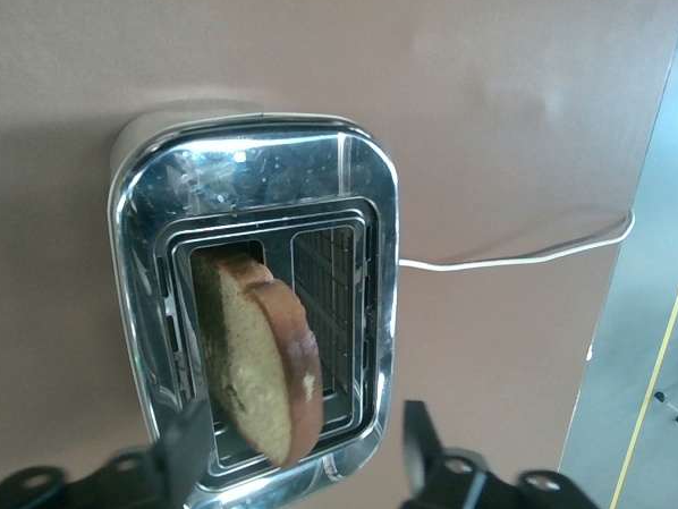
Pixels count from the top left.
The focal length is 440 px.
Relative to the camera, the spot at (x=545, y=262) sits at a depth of 614 millimetres.
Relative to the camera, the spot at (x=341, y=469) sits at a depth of 300 millimetres.
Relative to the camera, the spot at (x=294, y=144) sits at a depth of 215 millimetres.
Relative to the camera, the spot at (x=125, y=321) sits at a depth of 214 millimetres.
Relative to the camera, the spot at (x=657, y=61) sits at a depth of 581 millimetres.
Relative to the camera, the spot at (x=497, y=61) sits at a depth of 471 millimetres.
